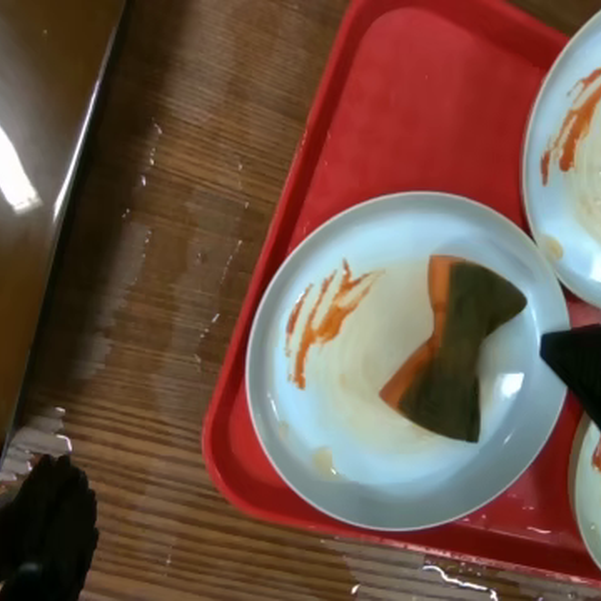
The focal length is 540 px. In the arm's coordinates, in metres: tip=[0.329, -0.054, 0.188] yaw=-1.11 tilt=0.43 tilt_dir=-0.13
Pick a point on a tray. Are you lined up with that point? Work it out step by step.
Tray: at (438, 65)
Spot straight below the gripper: (264, 329)
Error right in the picture ≈ 0.094 m
Error up in the picture ≈ 0.141 m
Picture right, in the arm's axes = (cos(yaw), sin(yaw)) = (cos(-1.11), sin(-1.11)) = (0.445, -0.896)
Picture up, in the arm's axes = (-sin(yaw), cos(yaw)) = (0.896, 0.445)
Move = error right * picture right + error up * picture up = 0.094 * (0.445, -0.896) + 0.141 * (0.896, 0.445) = (0.168, -0.021) m
New position = tip + move = (0.329, -0.054) + (0.168, -0.021) = (0.497, -0.075) m
Length of the move = sqrt(0.168^2 + (-0.021)^2) = 0.169 m
Lined up (within 0.02 m)? 0.169 >= 0.02, so no
